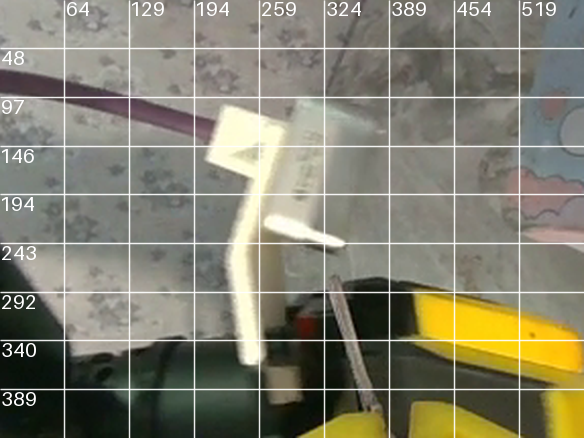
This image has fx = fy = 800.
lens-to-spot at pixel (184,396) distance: 22.5 centimeters
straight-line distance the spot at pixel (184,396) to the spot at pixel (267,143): 7.2 centimeters
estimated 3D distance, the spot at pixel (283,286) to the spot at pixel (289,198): 2.7 centimeters
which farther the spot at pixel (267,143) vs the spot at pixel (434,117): The spot at pixel (434,117)
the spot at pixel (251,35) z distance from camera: 76.1 centimeters
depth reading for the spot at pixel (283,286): 22.8 centimeters
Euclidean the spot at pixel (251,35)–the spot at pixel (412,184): 30.4 centimeters
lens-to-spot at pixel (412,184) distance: 52.6 centimeters
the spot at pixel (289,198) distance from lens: 21.7 centimeters
